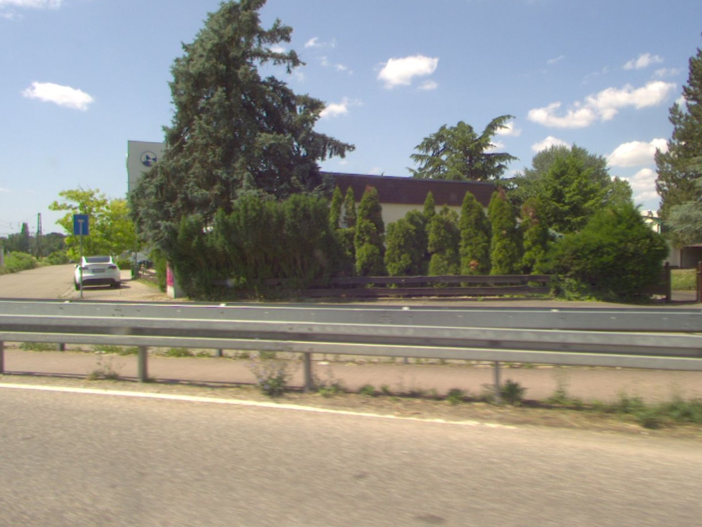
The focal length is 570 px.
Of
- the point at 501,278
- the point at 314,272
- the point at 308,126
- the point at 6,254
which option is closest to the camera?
the point at 501,278

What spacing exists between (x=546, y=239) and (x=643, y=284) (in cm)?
292

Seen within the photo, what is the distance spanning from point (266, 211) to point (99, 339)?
950 cm

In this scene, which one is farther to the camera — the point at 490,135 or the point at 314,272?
the point at 490,135

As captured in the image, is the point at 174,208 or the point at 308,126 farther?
the point at 308,126

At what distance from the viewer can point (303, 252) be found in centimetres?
1614

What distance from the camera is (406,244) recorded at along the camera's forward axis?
1622 centimetres

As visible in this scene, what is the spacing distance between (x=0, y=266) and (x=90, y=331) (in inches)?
2502

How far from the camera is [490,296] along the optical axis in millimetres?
15967

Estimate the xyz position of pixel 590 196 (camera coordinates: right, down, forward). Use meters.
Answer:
(18.68, -5.04, 42.74)

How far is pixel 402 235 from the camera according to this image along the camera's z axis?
638 inches

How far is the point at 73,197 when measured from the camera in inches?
1595

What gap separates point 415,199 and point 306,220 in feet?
30.0

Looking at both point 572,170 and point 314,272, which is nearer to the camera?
point 314,272

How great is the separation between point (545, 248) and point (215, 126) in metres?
11.4

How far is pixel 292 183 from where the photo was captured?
18.6m

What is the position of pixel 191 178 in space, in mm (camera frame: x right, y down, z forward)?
(-5092, -2633, 18848)

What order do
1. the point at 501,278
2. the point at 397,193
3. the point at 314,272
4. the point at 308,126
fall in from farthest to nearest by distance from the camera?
the point at 397,193, the point at 308,126, the point at 314,272, the point at 501,278

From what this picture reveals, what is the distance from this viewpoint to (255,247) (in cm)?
1635

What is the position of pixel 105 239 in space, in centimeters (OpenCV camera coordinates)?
(-1590, -155, 3890)

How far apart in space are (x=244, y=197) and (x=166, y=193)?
14.0 feet

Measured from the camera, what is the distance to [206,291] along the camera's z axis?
17.0 metres

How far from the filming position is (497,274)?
621 inches
